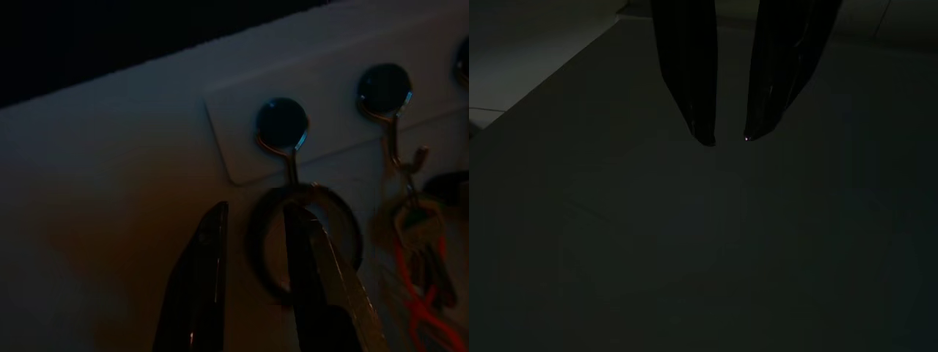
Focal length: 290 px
Query: the depth at the point at (243,161)? I need it in millimeters.
Result: 119 mm
Query: What's the distance from my viewpoint to the point at (303,168)? I need it in millimeters.
Result: 123 mm
Query: Along the viewing direction, how far away is the point at (309,158)? I need it in millimeters.
Result: 122 mm
Query: Let me know the depth of the point at (394,190). I need it in millimeters.
Result: 130 mm
Query: Say the depth of the point at (381,158). I need it in millimeters.
Result: 127 mm
Query: i need the depth for the point at (103,194)
I need it in millimeters.
Result: 114 mm
